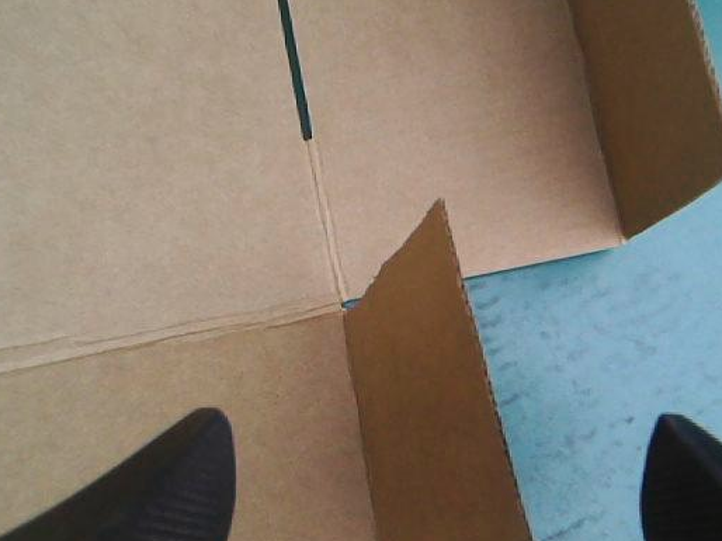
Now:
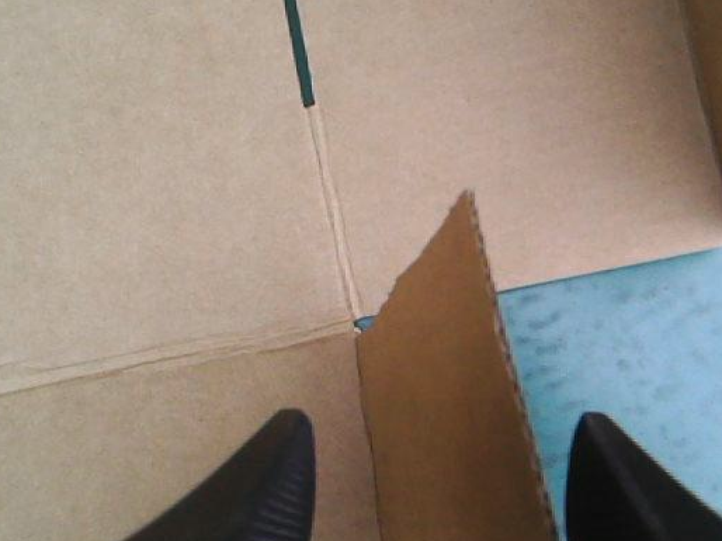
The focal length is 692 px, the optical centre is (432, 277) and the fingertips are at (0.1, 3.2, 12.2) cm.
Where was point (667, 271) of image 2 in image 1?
[576, 266]
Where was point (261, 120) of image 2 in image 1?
[270, 149]
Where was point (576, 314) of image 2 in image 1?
[510, 297]
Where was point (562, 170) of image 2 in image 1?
[500, 190]
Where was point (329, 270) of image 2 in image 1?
[322, 264]
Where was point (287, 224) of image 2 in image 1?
[289, 228]
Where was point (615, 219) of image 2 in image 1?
[539, 227]
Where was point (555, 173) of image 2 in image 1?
[495, 192]
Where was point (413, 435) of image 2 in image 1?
[393, 387]
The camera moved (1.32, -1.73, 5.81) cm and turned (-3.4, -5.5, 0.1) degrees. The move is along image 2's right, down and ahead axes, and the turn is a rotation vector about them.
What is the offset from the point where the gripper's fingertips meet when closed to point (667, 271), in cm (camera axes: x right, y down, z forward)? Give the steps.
Same point in image 1: (576, 266)
Lens distortion: small
Without the rotation = (576, 266) rotated by (3.4, 5.5, -0.1) degrees = (647, 224)
Shift in y = 224 - 271 = -47 px
Pixels from centre = 224 - 277 = -53 px
Depth = (focal length * move down - pixels from centre * move ahead) / shift = (692 * (-1.73) - (-53) * 5.81) / (-47) = (-1197.16 - (-307.93)) / (-47) = -889.23 / (-47) = 18.9 cm
Right of the camera = (x - centre x) * depth / focal length = (667 - 432) * 18.9 / 692 = 6.4 cm
Down from the camera = (y - centre y) * depth / focal length = (271 - 277) * 18.9 / 692 = -0.2 cm
From the fingertips = (right, down, depth) - fingertips = (6.4, -0.2, 18.9) - (0.1, 3.2, 12.2) = (6.3, -3.4, 6.7) cm
Between the fingers? no
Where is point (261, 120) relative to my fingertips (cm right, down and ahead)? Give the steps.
Same point in image 1: (270, 149)
Lens distortion: small
Without the rotation = (270, 149) rotated by (3.4, 5.5, -0.1) degrees = (337, 109)
Shift in x = 337 - 261 = 76 px
Pixels from centre = 337 - 432 = -95 px
Depth = (focal length * move right - pixels from centre * move ahead) / shift = (692 * 1.32 - (-95) * 5.81) / 76 = (913.44 - (-551.95)) / 76 = 1465.39 / 76 = 19.3 cm
Right of the camera = (x - centre x) * depth / focal length = (261 - 432) * 19.3 / 692 = -4.8 cm
Down from the camera = (y - centre y) * depth / focal length = (120 - 277) * 19.3 / 692 = -4.4 cm
From the fingertips = (right, down, depth) - fingertips = (-4.8, -4.4, 19.3) - (0.1, 3.2, 12.2) = (-4.9, -7.6, 7.1) cm
Between the fingers? no
